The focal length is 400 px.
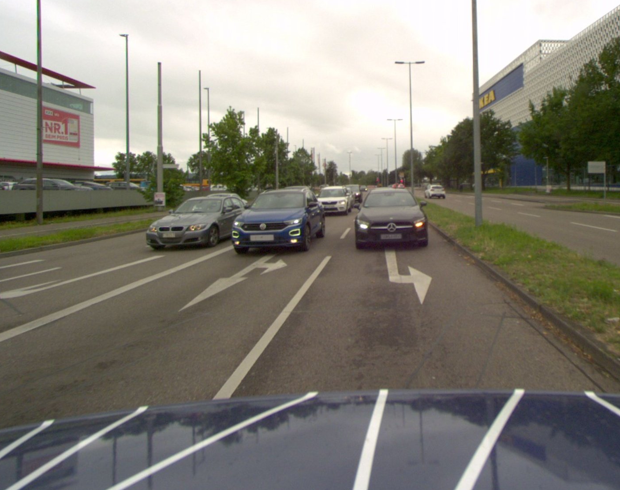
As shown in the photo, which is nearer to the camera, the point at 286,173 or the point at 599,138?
the point at 599,138

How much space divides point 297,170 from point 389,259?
217 ft

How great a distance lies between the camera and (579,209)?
798 inches

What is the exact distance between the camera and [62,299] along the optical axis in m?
7.59

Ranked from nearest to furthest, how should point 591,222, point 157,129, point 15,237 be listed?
point 591,222 → point 15,237 → point 157,129

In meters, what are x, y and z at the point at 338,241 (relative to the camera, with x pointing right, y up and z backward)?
(0.97, 0.12, -12.30)

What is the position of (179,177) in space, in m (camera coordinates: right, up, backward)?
(-9.57, 5.30, -32.73)

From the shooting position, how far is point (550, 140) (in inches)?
1764

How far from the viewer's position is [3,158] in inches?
3282

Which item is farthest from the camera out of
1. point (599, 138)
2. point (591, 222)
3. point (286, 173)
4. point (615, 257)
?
point (286, 173)

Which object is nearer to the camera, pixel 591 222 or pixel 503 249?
pixel 503 249

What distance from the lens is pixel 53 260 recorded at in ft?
40.5

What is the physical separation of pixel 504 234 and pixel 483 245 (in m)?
1.87

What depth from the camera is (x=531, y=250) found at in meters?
7.80

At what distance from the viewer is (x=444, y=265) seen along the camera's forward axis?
25.6 feet

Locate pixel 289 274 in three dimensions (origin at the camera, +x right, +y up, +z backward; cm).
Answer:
(-32, -54, -829)

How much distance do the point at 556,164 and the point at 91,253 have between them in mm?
53346

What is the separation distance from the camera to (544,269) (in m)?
6.10

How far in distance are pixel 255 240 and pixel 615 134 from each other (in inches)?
1668

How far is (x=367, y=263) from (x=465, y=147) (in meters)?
71.0

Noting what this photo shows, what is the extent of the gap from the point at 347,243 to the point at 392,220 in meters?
2.53

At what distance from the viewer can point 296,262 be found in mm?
9576
